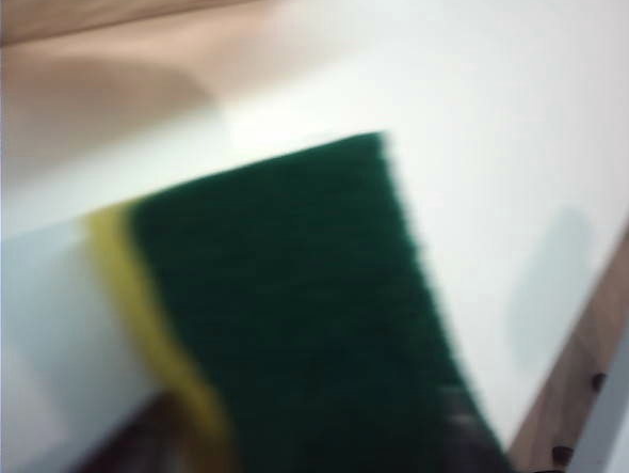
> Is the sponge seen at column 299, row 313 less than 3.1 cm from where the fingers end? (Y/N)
Y
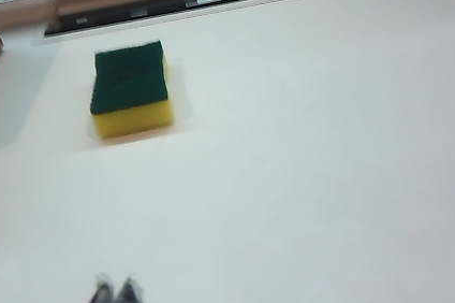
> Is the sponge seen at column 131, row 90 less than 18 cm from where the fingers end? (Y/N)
N
